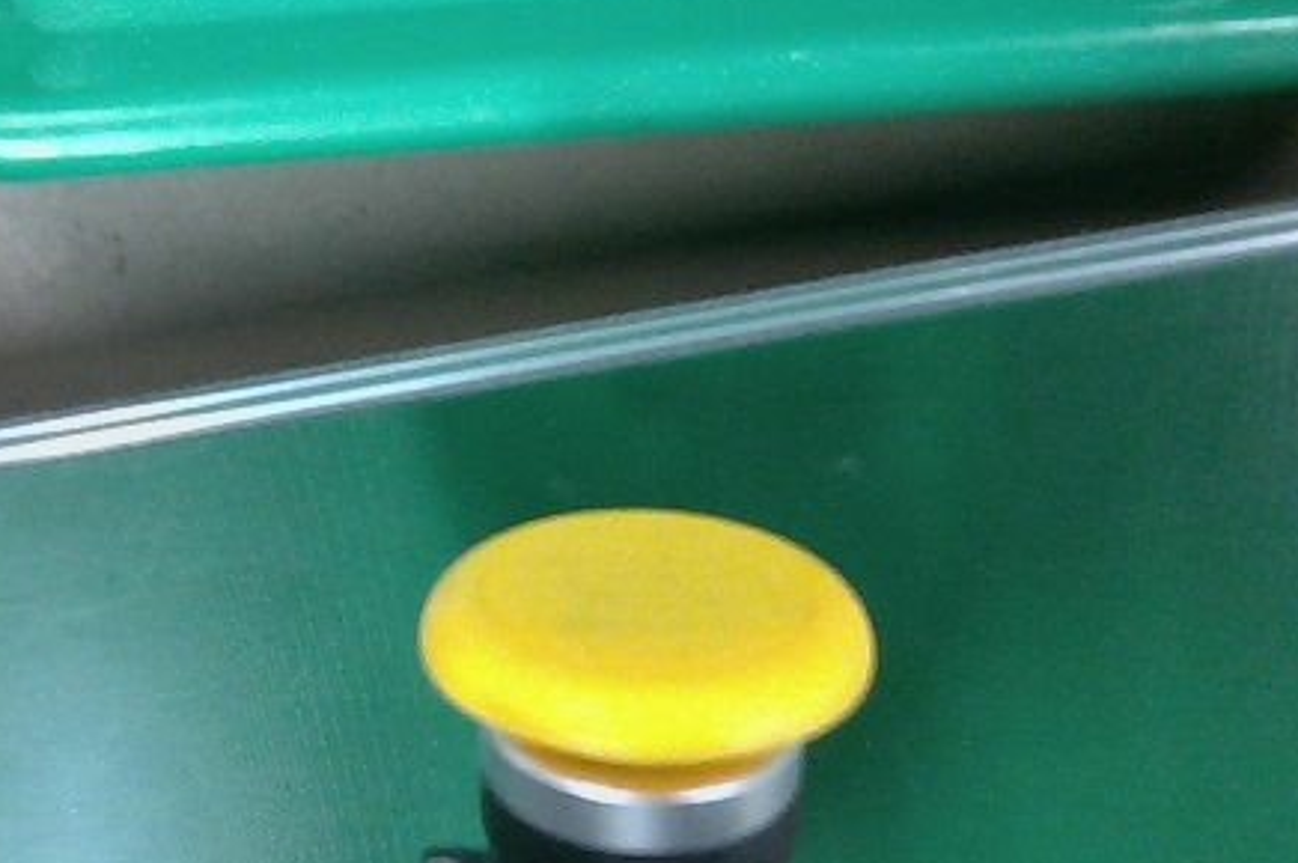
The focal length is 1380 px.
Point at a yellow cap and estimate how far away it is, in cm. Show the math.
Location: (638, 638)
Endpoints: (421, 639), (873, 639)
Apparent size = 873 - 421 = 452 px
True size: about 4.5 cm
Depth = focal length * true size / apparent size = 1380 * 4.5 / 452 = 13.7 cm
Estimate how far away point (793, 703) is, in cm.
12.8
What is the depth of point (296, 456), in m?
0.171
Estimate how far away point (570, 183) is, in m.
0.229
